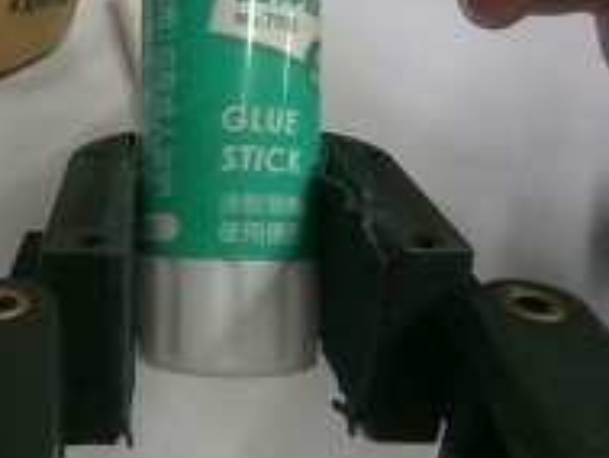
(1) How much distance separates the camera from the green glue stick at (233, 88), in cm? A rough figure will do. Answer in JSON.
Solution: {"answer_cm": 8}
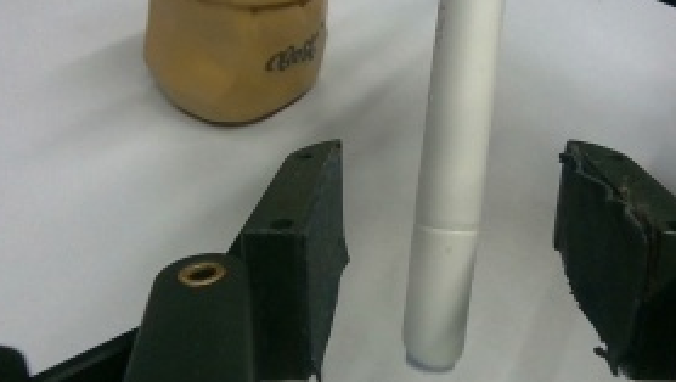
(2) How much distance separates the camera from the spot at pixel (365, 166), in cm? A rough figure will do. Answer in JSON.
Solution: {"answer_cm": 24}
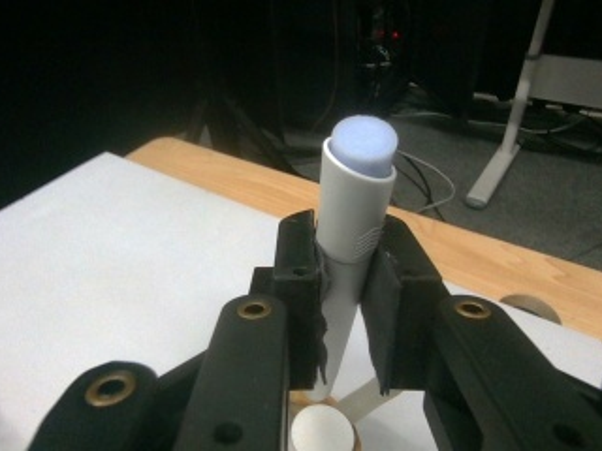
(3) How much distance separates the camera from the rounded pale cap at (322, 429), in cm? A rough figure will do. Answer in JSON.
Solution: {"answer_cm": 16}
